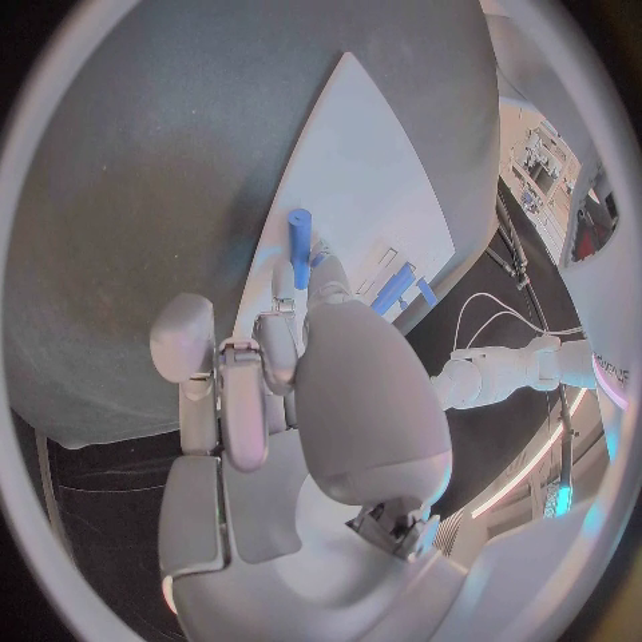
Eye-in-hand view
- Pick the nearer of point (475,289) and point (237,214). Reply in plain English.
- Point (237,214) sits closer.
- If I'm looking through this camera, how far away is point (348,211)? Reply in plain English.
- About 12.3 cm.
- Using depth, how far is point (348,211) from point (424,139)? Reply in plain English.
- Looks like 8.4 cm.
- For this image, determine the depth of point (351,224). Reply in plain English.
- Around 13.3 cm.
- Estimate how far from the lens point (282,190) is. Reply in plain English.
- Roughly 9.2 cm.
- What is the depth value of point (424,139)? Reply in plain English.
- Point (424,139) sits about 10.0 cm away.
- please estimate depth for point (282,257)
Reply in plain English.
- The depth is 12.7 cm.
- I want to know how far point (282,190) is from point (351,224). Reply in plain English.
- That's roughly 6.2 cm.
